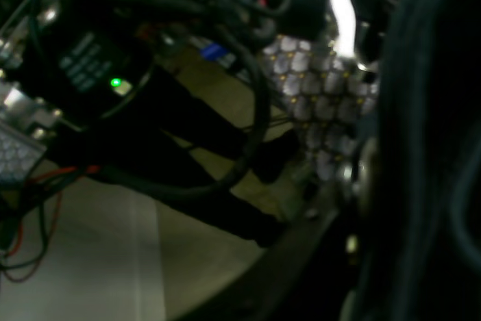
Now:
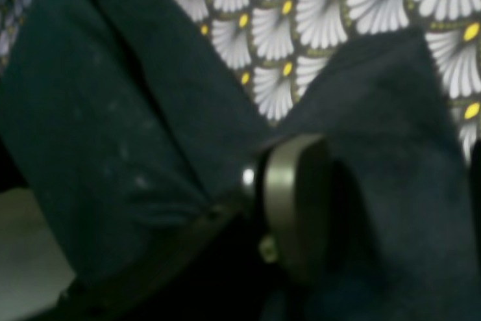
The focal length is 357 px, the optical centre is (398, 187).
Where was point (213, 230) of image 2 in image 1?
on the gripper
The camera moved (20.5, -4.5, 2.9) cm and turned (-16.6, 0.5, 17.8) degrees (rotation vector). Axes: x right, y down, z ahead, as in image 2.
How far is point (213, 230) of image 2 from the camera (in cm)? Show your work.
Same point in image 1: it moves with the camera, so can't triangulate
Estimated depth ~ 7.4 cm
